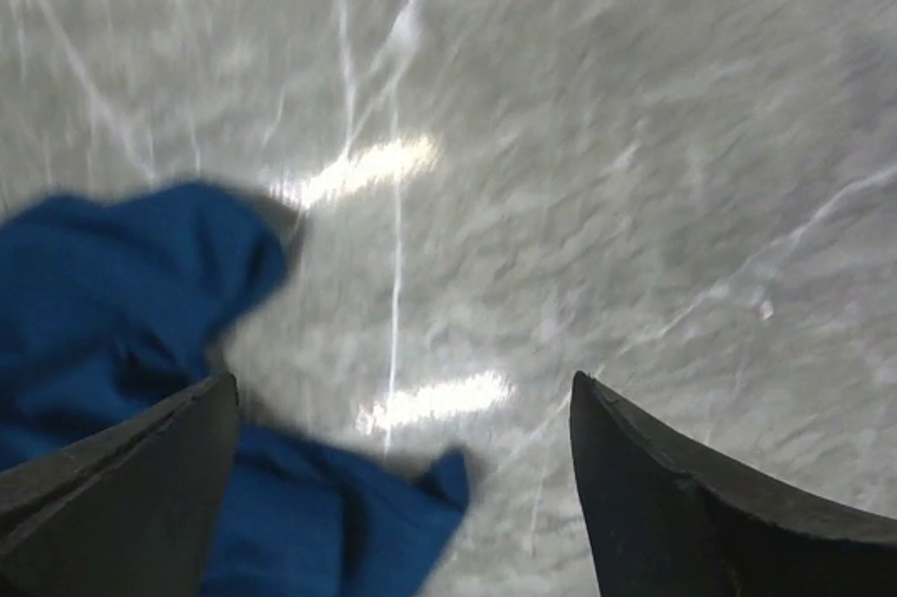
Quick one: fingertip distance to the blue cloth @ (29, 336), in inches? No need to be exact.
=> Approx. 10 in.
